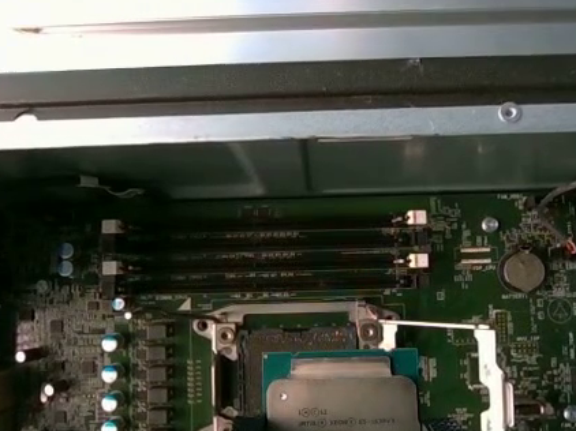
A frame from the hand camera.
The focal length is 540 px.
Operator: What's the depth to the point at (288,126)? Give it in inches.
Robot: The depth of the point at (288,126) is 5.1 inches.
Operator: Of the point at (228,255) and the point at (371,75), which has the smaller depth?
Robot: For the point at (228,255) versus the point at (371,75), closer to the camera is the point at (371,75).
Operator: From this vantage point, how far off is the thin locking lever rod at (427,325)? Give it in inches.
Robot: From where the picture was taken, the thin locking lever rod at (427,325) is about 10.4 inches away.
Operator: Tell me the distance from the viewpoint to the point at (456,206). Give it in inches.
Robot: By my estimate, the point at (456,206) is 10.7 inches from the camera.
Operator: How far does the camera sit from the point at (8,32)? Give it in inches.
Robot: The depth of the point at (8,32) is 12.3 inches.
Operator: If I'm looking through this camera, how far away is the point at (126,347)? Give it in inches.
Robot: Seen from the camera, the point at (126,347) lies at a depth of 10.8 inches.
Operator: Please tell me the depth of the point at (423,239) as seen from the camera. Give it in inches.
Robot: The point at (423,239) has a depth from the camera of 10.0 inches.
